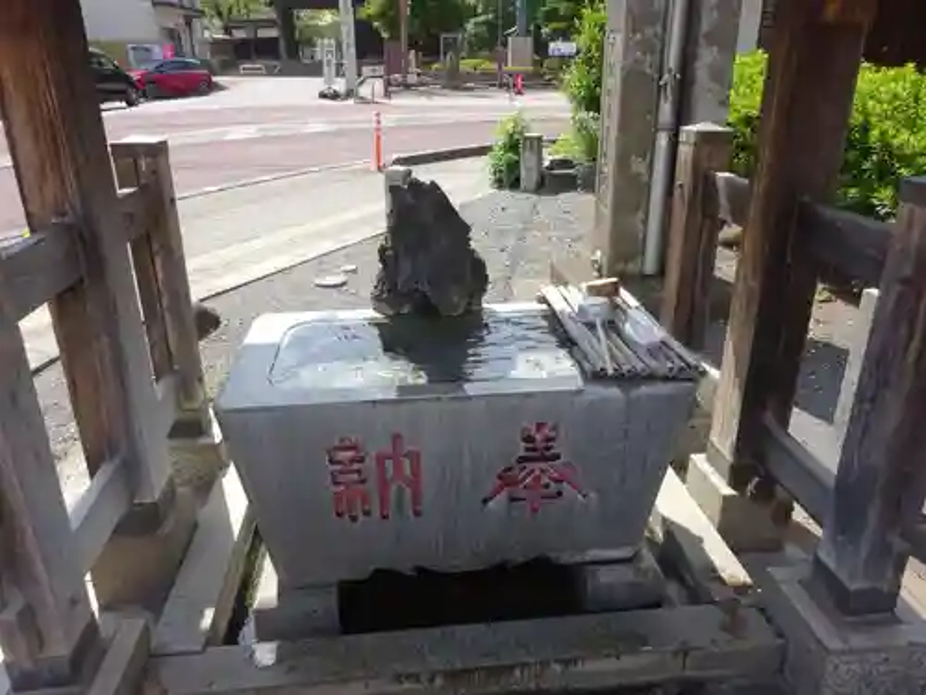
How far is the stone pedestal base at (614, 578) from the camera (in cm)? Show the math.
Edge pixels: (575, 578), (664, 578)
Physical size ≈ 31.2 cm
Apparent size = 664 - 575 = 89 px
Focal length ≈ 720 px
Depth = focal length × physical size / apparent size = 720 × 31.2 / 89 = 252.4 cm
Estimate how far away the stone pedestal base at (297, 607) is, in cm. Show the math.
Edge pixels: (252, 612), (339, 611)
Physical size ≈ 28.9 cm
Apparent size = √((339 - 252)² + (612 - 611)²) = 87 px
Depth = focal length × physical size / apparent size = 720 × 28.9 / 87 = 239.2 cm
